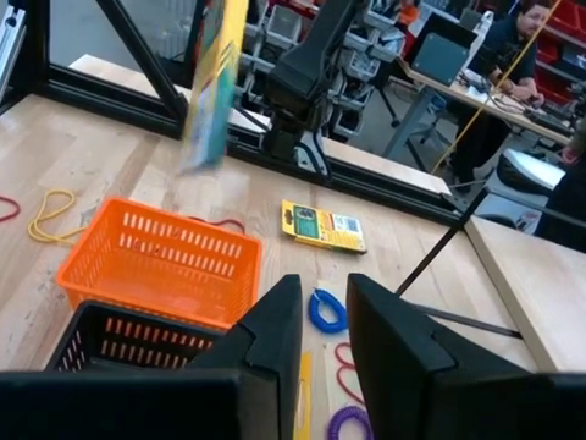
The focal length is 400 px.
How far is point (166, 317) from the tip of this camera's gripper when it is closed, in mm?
214

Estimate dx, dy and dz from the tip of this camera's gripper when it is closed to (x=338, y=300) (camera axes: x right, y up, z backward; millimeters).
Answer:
(45, -74, -351)

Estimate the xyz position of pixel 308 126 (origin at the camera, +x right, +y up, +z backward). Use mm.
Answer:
(22, 141, -595)

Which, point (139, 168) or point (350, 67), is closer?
point (139, 168)

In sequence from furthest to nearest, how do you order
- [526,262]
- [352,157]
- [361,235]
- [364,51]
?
[364,51] → [352,157] → [361,235] → [526,262]

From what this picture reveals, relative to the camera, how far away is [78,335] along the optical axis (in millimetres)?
263

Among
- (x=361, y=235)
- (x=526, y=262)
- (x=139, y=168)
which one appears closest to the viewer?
(x=526, y=262)

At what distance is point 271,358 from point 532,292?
35.0cm

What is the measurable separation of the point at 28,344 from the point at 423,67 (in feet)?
7.18

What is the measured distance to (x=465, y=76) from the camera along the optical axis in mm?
2312

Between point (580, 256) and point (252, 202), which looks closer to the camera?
point (580, 256)

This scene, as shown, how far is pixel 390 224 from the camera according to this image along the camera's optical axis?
0.64 m

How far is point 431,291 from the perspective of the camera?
1.773 feet

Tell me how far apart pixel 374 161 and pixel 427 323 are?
2.408ft

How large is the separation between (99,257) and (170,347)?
0.12 m

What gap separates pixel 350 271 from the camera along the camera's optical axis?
51.0 cm

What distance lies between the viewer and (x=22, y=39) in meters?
0.48

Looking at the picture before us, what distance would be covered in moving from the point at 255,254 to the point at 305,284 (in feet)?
0.33

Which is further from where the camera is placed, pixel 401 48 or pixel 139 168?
pixel 401 48

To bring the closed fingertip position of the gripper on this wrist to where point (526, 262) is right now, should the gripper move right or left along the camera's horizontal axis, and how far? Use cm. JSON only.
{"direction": "right", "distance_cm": 21.4}

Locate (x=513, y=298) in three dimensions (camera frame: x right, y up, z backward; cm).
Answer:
(18.2, -6.5, -32.8)

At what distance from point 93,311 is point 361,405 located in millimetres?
250

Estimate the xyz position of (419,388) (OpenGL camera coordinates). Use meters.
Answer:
(0.020, -0.026, -0.061)

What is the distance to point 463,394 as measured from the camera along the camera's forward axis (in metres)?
0.05

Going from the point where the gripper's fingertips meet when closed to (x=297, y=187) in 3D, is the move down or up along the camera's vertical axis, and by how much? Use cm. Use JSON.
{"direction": "up", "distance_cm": 6.9}

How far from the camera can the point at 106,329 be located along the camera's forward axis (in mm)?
285

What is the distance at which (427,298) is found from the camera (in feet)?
1.73
